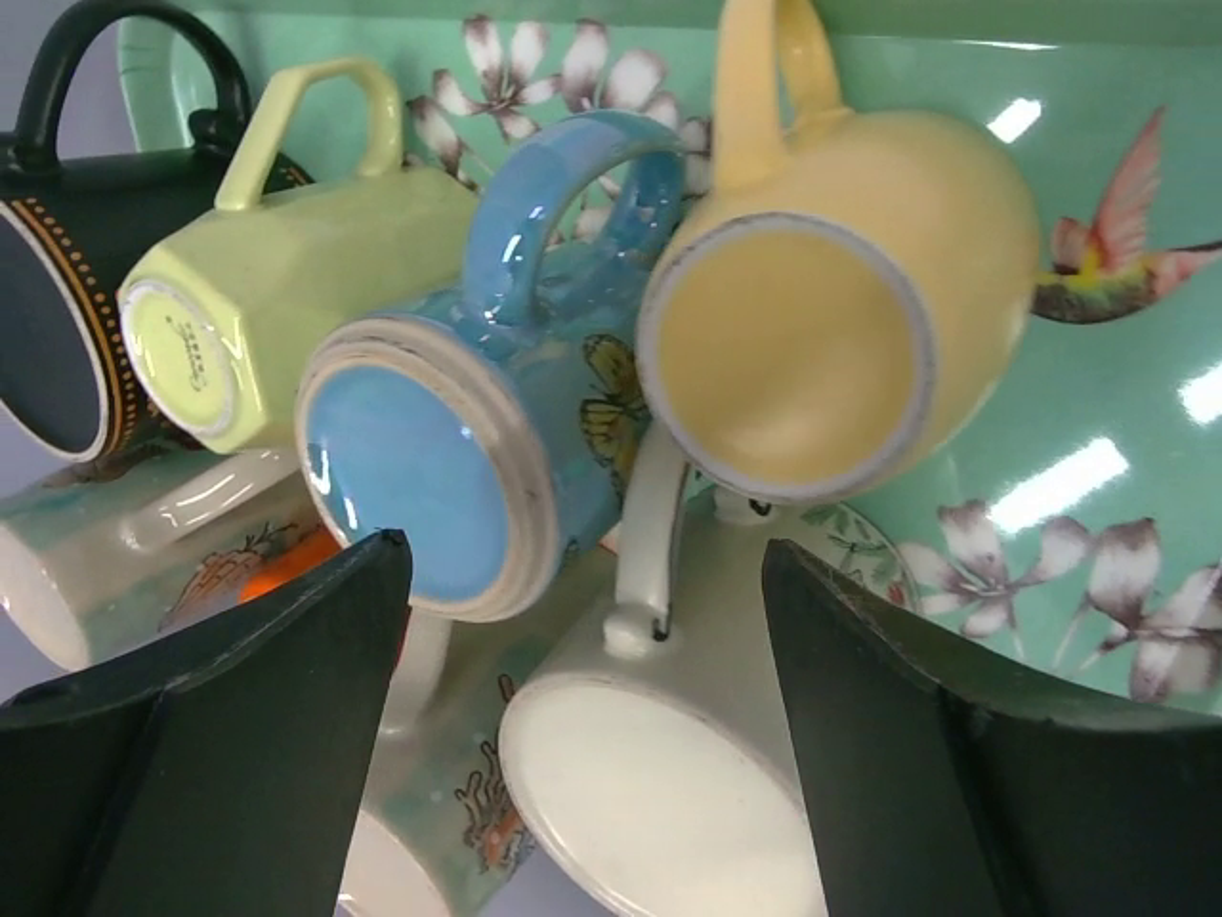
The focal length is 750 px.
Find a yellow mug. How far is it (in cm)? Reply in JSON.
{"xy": [235, 297], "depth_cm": 20.0}
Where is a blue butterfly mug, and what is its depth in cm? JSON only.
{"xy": [472, 415], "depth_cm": 16.2}
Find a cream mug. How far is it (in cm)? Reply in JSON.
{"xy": [646, 753], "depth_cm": 19.1}
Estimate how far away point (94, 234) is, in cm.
24.0
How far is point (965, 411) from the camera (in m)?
0.134
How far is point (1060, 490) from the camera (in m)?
0.218
